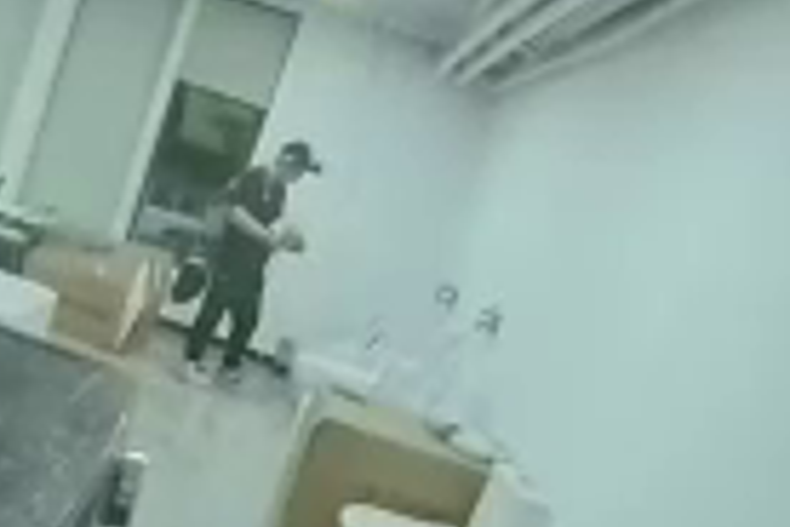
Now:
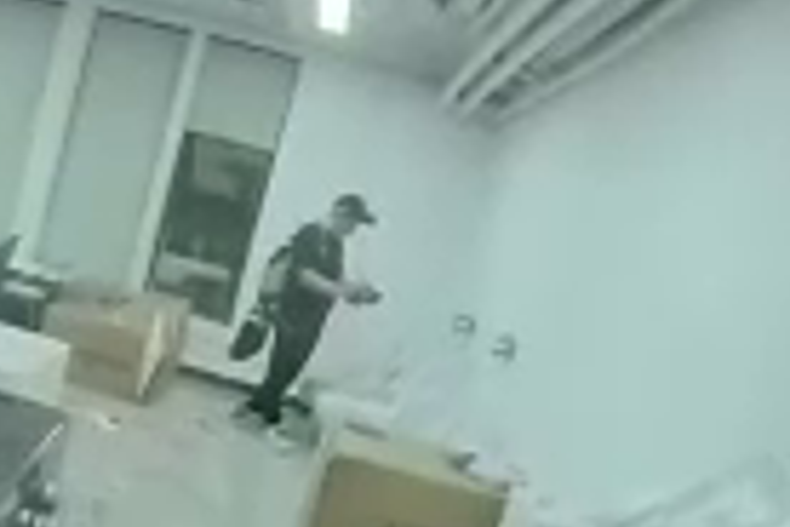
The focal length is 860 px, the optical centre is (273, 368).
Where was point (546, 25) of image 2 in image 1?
[555, 4]
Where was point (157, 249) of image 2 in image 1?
[141, 199]
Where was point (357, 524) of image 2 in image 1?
[340, 489]
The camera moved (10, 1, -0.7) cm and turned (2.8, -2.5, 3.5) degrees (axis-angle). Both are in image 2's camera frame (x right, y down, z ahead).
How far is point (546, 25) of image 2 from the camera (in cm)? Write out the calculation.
Match in image 1: (555, 4)
Lens distortion: too large to triangulate
Depth ≈ 367.5 cm
